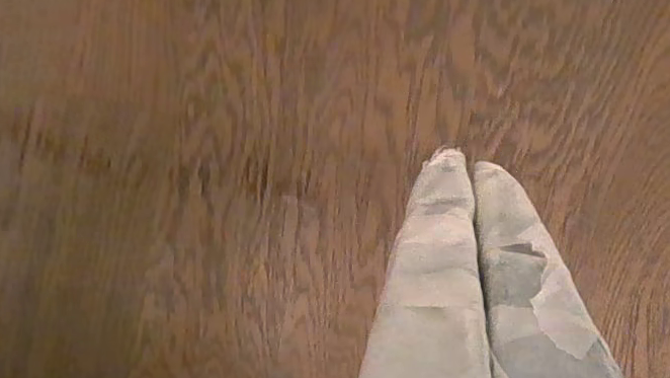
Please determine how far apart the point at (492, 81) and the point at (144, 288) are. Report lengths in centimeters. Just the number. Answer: 37.8
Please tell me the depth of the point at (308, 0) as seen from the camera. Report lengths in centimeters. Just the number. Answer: 63.1
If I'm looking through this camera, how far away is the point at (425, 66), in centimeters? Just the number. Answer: 61.8
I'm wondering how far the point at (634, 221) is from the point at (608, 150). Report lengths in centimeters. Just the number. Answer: 7.2
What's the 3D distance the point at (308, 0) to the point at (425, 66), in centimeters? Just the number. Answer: 12.7
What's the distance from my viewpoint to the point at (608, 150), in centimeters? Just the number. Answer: 60.1
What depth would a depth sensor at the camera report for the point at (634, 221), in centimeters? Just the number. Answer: 59.6
